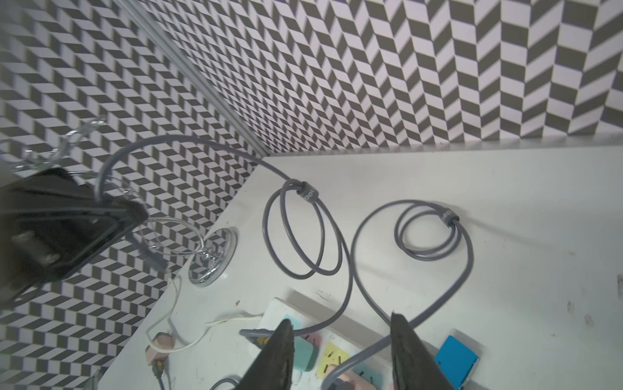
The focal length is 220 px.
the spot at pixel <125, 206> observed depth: 17.2 cm
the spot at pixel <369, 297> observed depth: 29.8 cm
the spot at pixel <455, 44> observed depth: 27.7 cm
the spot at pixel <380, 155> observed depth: 47.2 cm
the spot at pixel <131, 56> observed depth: 52.6 cm
